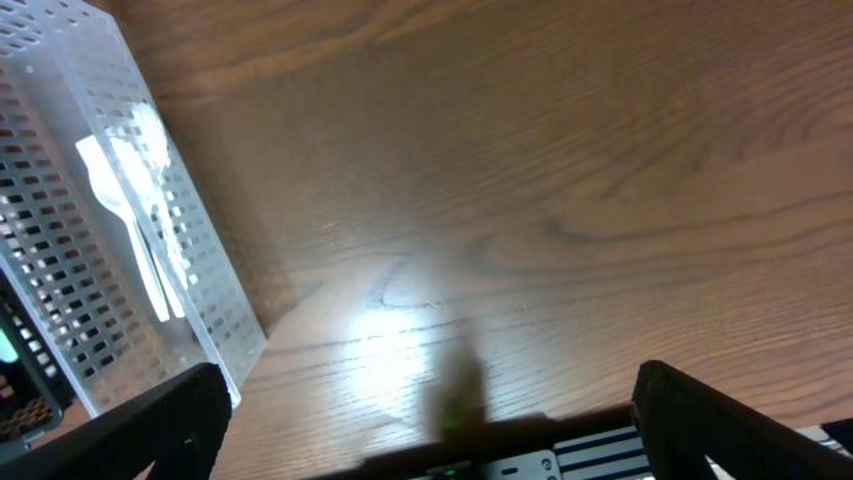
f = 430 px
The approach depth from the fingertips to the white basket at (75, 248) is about 26 cm.
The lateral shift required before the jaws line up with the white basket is 30 cm to the left.
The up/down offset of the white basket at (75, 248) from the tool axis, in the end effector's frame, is 9 cm down.
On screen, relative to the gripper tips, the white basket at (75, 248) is higher.
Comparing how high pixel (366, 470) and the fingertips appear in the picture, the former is lower.
